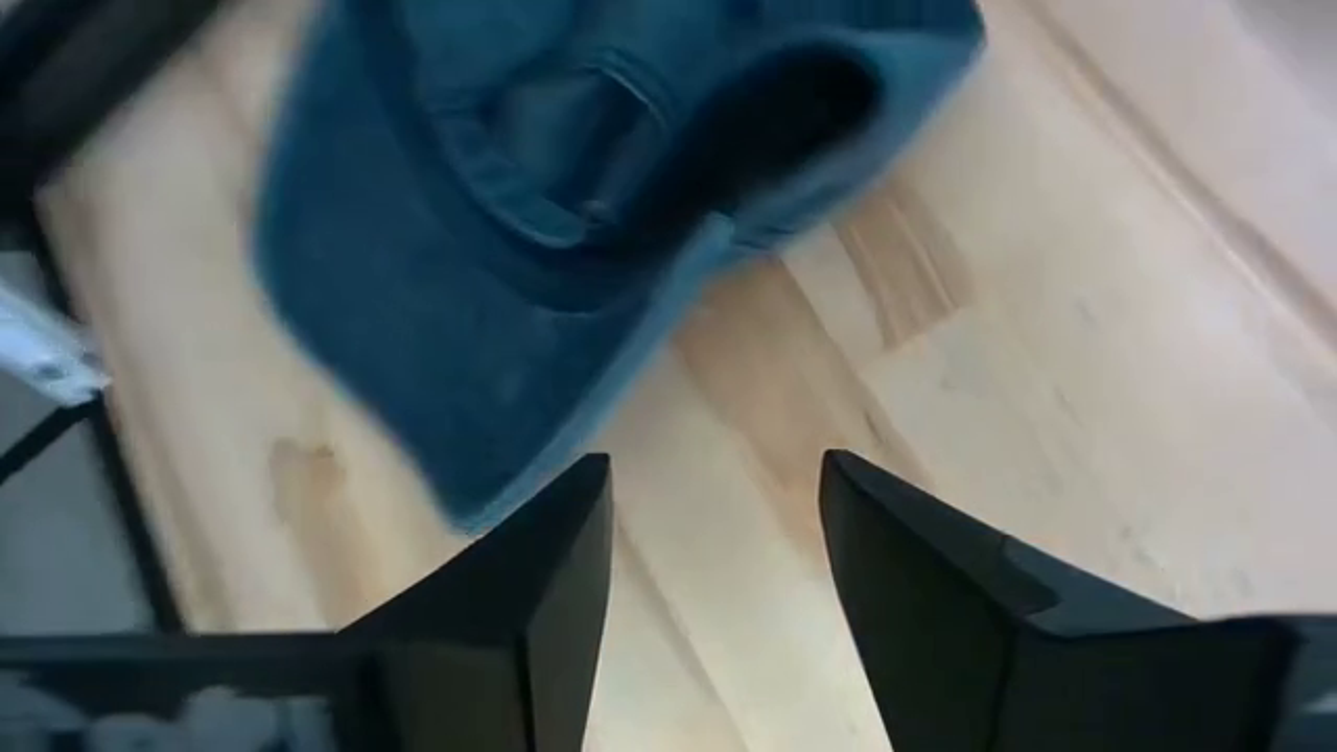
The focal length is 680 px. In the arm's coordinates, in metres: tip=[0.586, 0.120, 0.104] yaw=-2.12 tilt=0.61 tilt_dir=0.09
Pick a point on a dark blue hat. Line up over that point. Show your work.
Dark blue hat: pixel (550, 153)
Going straight down, the gripper lands at: (827, 478)
Error right in the picture ≈ -0.084 m
Error up in the picture ≈ 0.105 m
Picture right, in the arm's axes = (cos(yaw), sin(yaw)) = (cos(-2.12), sin(-2.12)) = (-0.522, -0.853)
Picture up, in the arm's axes = (-sin(yaw), cos(yaw)) = (0.853, -0.522)
Move = error right × picture right + error up × picture up = -0.084 × (-0.522, -0.853) + 0.105 × (0.853, -0.522) = (0.133, 0.017) m
New position = tip + move = (0.586, 0.120) + (0.133, 0.017) = (0.719, 0.137) m
Length of the move = √(0.133² + 0.017²) = 0.134 m
Lined up to begin with (within 0.02 m)? 0.134 ≥ 0.02, so no
